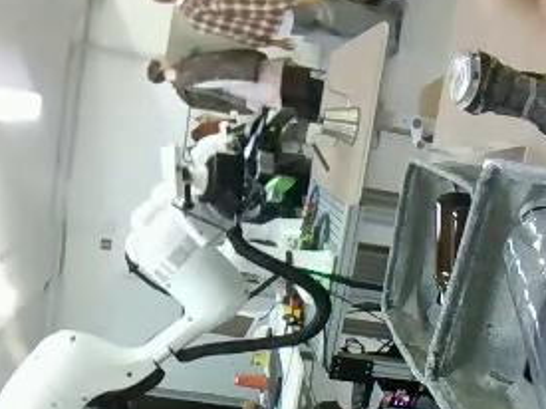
In the actual world, the surface at column 112, row 183 is how far from the surface at column 497, row 257?
17.6 feet

How much more distant from the viewpoint is the surface at column 68, row 239 than the surface at column 350, row 122?
10.9 feet

Is it the case that the surface at column 402, row 312 lies farther from the camera than the surface at column 58, row 159? (Y/N)
N

